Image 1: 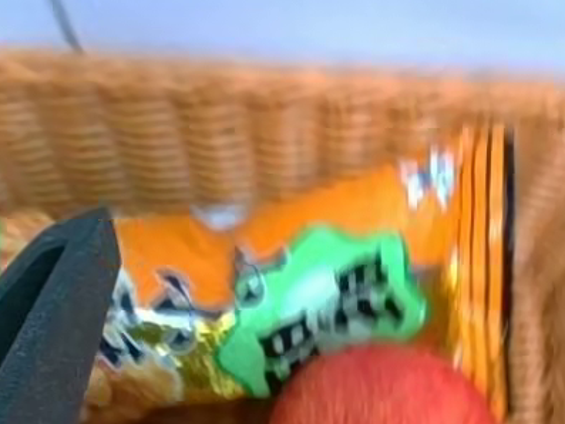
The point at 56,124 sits thirty-four centimetres from the camera.
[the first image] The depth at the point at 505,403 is thirty-four centimetres.
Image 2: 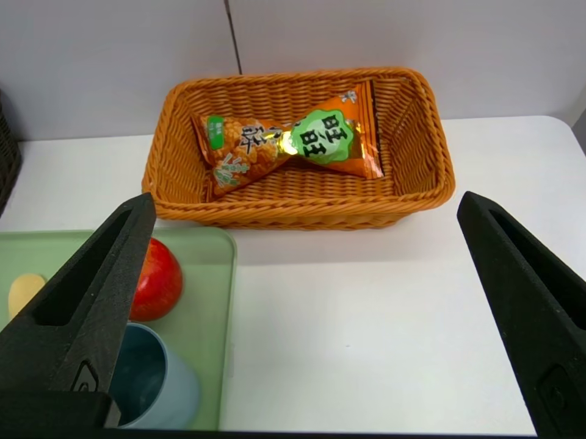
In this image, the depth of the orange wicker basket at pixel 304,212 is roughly thirty-five centimetres.
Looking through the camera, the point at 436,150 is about thirty-eight centimetres away.
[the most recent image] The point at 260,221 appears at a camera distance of forty-two centimetres.
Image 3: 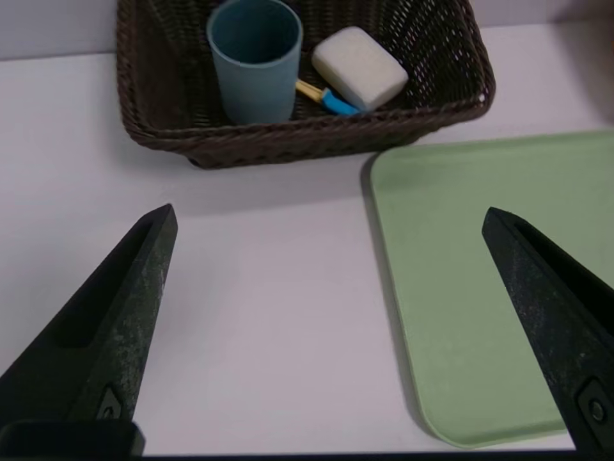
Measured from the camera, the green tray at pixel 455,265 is thirty-eight centimetres away.
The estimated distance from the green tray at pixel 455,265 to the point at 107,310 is thirty-four centimetres.
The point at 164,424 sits thirty-two centimetres from the camera.
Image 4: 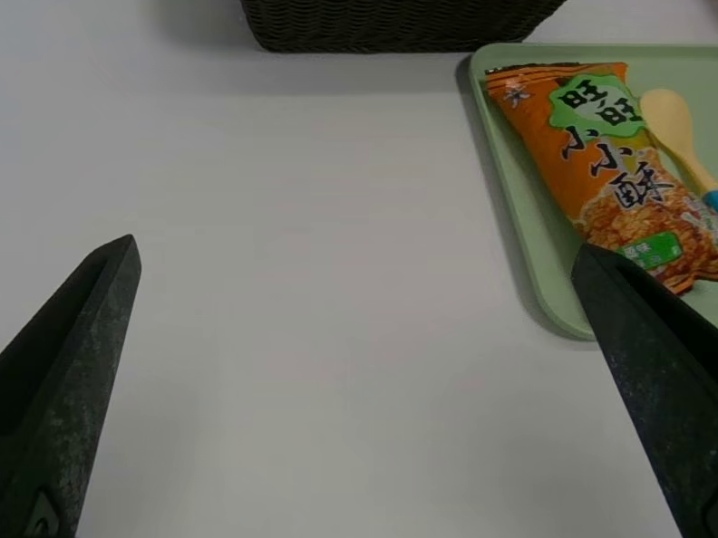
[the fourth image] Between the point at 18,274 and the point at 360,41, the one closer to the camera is the point at 18,274.
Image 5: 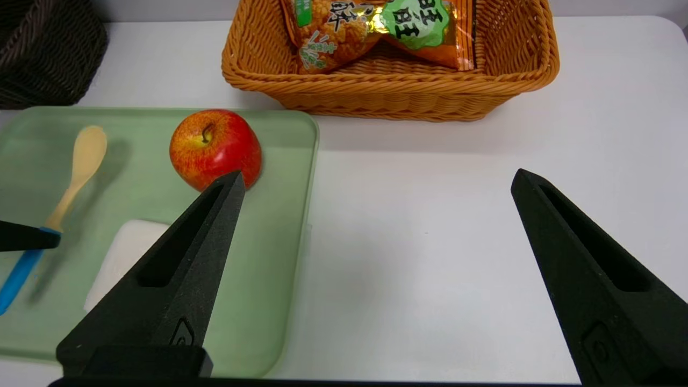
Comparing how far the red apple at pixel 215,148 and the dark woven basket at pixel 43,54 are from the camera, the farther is the dark woven basket.
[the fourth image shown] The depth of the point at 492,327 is thirty-seven centimetres.
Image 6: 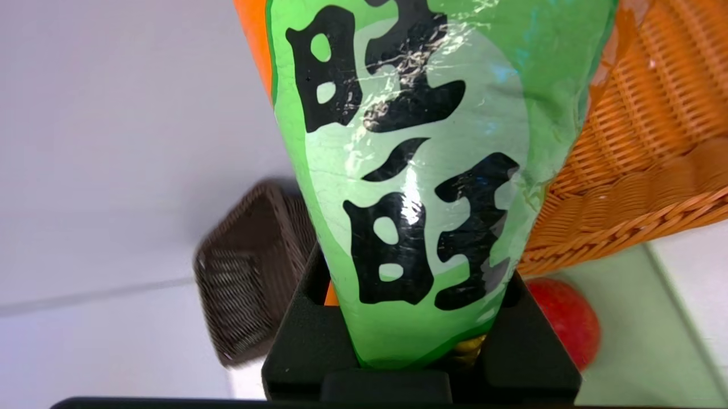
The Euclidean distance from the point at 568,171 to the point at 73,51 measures thirty-five centimetres.
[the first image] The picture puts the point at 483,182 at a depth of thirty-one centimetres.
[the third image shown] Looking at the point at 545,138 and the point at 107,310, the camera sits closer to the point at 107,310.
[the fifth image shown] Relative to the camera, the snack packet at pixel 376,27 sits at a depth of thirty-four centimetres.
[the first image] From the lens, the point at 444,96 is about thirty-one centimetres away.
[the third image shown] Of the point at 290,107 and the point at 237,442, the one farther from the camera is the point at 290,107.
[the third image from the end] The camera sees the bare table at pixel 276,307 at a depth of thirty-six centimetres.
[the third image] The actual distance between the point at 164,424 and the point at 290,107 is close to twenty-nine centimetres.
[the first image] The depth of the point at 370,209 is thirty-one centimetres.
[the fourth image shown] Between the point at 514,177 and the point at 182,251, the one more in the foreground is the point at 182,251.
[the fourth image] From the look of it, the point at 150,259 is thirty-six centimetres from the camera.
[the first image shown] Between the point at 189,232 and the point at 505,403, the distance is thirteen centimetres.
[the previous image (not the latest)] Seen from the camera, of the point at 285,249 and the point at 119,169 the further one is the point at 119,169.
